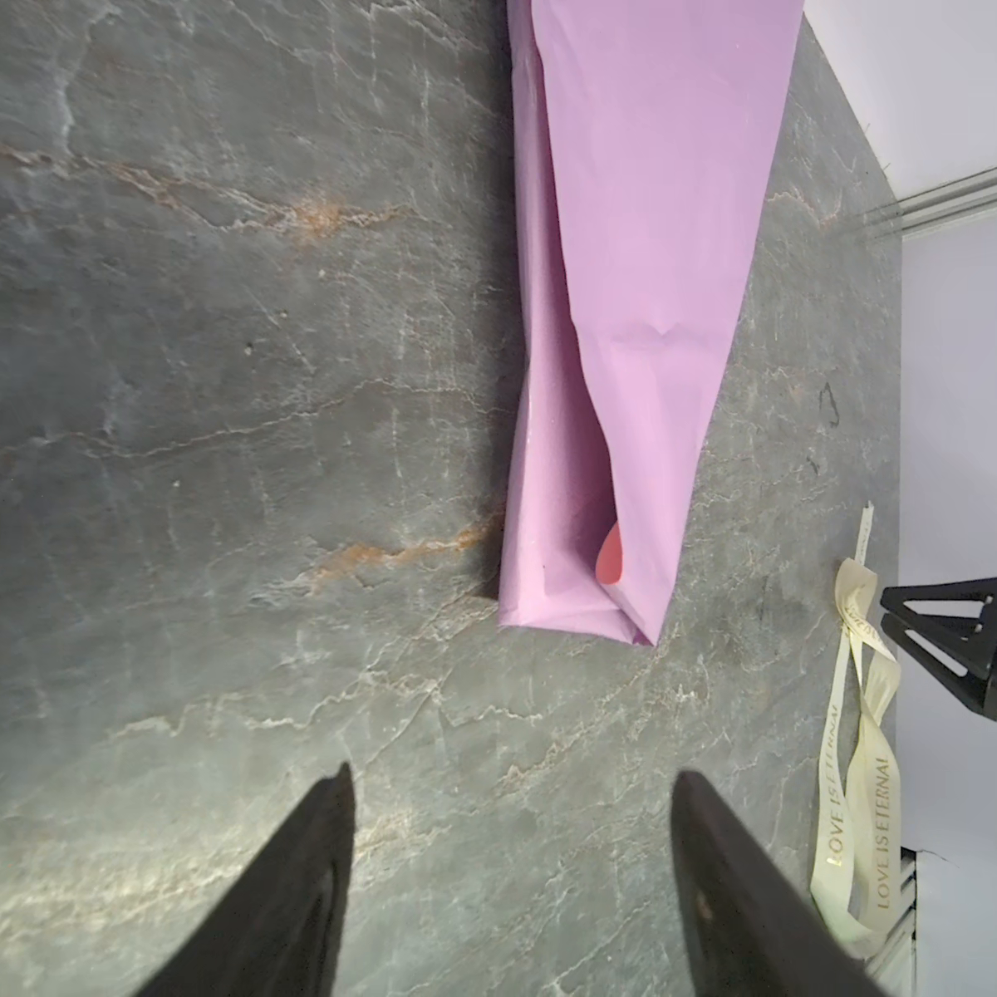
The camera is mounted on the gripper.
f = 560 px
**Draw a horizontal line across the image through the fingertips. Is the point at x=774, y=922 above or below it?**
below

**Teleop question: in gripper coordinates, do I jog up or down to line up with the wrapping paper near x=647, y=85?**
up

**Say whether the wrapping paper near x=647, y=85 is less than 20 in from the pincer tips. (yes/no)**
yes

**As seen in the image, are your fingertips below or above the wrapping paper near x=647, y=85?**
below

